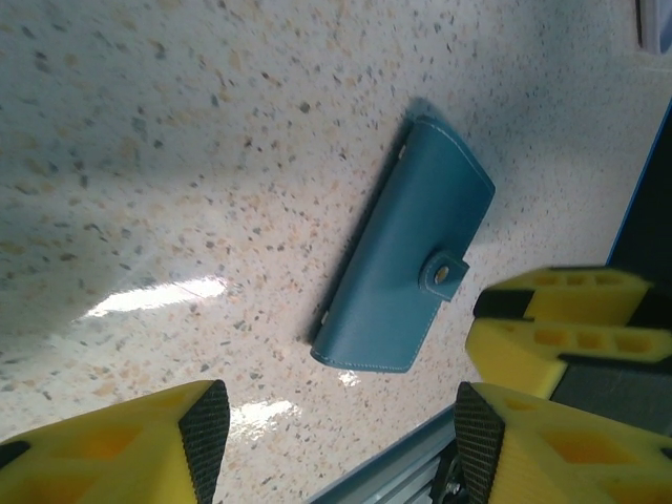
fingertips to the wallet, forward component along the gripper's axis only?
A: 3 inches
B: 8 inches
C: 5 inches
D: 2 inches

A

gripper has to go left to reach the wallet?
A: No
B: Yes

A

